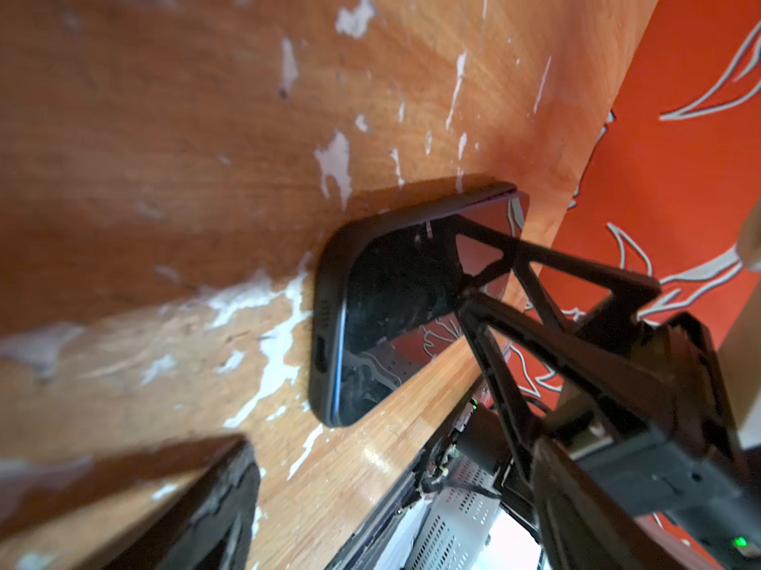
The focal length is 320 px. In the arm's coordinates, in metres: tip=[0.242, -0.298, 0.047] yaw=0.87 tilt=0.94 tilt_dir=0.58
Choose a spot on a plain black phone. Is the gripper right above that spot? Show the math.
Plain black phone: at (390, 283)
Where the gripper would land: (325, 407)
Offset right in the image ≈ 0.034 m
Offset up in the image ≈ 0.028 m
Image right, in the arm's axes = (cos(yaw), sin(yaw)) = (cos(0.87), sin(0.87)) = (0.645, 0.764)
Image up, in the arm's axes = (-sin(yaw), cos(yaw)) = (-0.764, 0.645)
Move = offset right × image right + offset up × image up = 0.034 × (0.645, 0.764) + 0.028 × (-0.764, 0.645) = (0.001, 0.044) m
Target = tip + move = (0.242, -0.298) + (0.001, 0.044) = (0.243, -0.254) m
Distance to move = √(0.001² + 0.044²) = 0.044 m
Lined up (within 0.02 m)? 0.044 ≥ 0.02, so no
